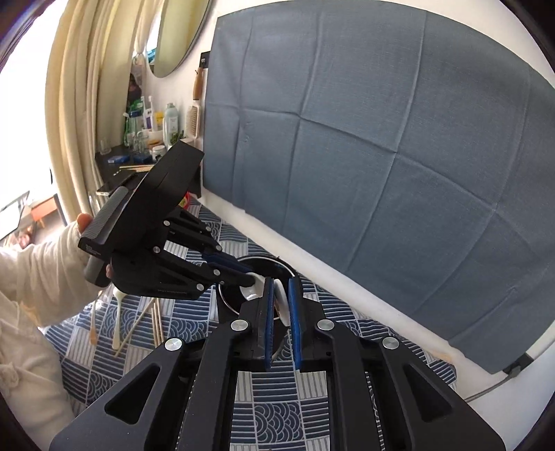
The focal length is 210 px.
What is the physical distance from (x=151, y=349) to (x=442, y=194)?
0.563 metres

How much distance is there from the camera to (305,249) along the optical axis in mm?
539

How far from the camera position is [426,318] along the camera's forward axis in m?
0.370

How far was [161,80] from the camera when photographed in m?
0.674

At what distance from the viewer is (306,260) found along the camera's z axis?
51.9 centimetres

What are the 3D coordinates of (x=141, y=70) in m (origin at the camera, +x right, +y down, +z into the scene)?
(-0.750, -0.886, 0.746)

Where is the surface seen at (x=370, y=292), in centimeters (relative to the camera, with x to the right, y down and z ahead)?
(22.1, 14.5, 45.6)

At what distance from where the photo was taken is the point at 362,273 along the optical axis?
45.0cm

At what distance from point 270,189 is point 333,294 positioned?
29.8cm

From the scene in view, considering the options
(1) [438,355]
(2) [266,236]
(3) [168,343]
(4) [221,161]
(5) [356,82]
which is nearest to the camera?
(3) [168,343]

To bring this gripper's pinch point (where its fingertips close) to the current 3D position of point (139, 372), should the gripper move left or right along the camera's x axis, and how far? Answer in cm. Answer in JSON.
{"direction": "left", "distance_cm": 4.7}

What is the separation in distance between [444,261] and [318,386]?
32.2cm

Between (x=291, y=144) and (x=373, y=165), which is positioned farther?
(x=291, y=144)

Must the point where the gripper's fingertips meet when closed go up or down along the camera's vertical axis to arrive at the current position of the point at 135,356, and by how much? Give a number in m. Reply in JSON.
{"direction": "down", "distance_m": 0.179}

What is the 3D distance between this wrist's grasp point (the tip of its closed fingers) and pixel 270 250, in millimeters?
404

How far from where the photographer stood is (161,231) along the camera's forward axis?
0.185 m

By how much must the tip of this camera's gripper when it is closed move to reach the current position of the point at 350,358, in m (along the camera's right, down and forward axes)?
(0.024, 0.007, -0.070)

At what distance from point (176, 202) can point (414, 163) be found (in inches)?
13.96

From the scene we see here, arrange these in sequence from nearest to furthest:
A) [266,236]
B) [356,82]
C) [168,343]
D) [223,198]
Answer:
1. [168,343]
2. [356,82]
3. [266,236]
4. [223,198]

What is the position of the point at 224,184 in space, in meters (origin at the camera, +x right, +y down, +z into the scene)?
(-0.166, -0.148, 0.657)

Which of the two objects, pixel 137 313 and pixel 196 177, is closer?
pixel 137 313

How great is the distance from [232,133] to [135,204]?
506mm

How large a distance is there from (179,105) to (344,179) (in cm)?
68.2

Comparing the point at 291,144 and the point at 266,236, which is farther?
the point at 266,236

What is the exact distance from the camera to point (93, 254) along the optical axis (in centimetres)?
12.3

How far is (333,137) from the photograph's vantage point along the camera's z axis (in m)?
0.371

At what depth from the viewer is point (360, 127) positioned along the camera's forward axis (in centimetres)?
33.0
